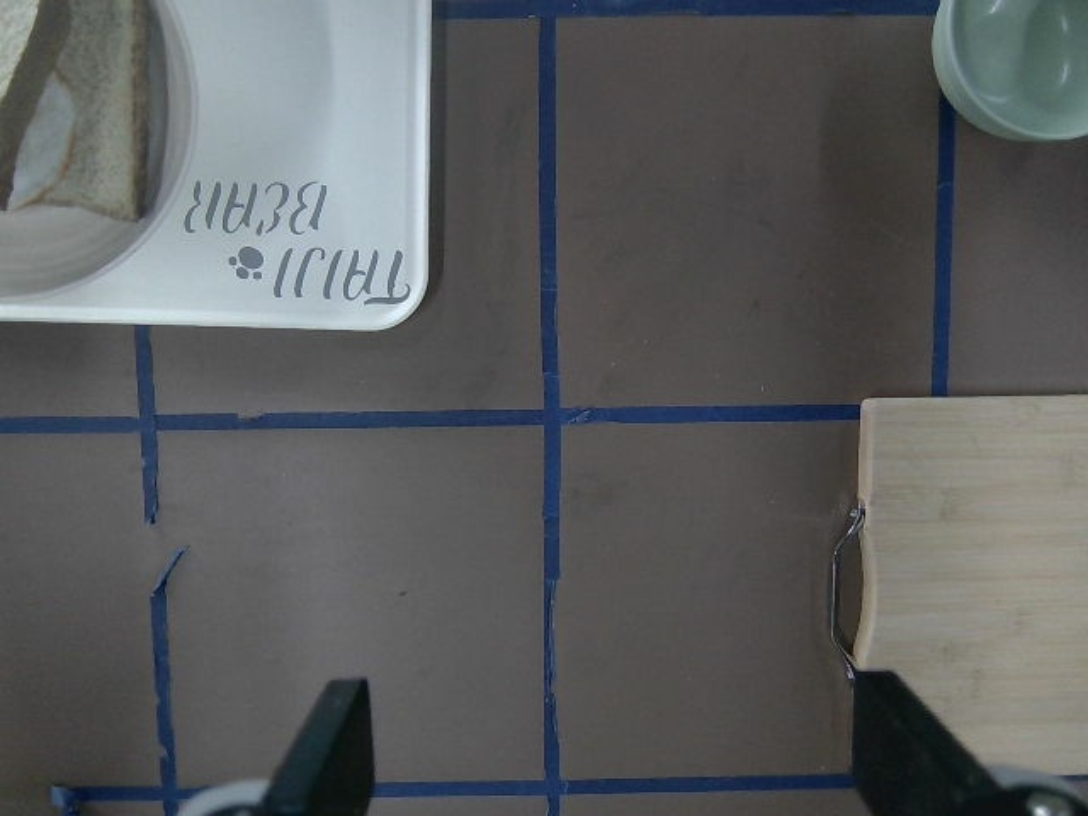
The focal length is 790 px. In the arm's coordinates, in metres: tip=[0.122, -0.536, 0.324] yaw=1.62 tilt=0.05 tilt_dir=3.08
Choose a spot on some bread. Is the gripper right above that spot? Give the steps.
Bread: at (104, 58)
Going straight down, the gripper lands at: (566, 481)
Error right in the image ≈ -0.237 m
Error up in the image ≈ 0.234 m
Image right, in the arm's axes = (cos(yaw), sin(yaw)) = (cos(1.62), sin(1.62)) = (-0.049, 0.999)
Image up, in the arm's axes = (-sin(yaw), cos(yaw)) = (-0.999, -0.049)
Move = error right × image right + error up × image up = -0.237 × (-0.049, 0.999) + 0.234 × (-0.999, -0.049) = (-0.222, -0.248) m
New position = tip + move = (0.122, -0.536) + (-0.222, -0.248) = (-0.100, -0.784) m
Distance to move = √((-0.222)² + (-0.248)²) = 0.333 m
Lined up (within 0.02 m)? 0.333 ≥ 0.02, so no
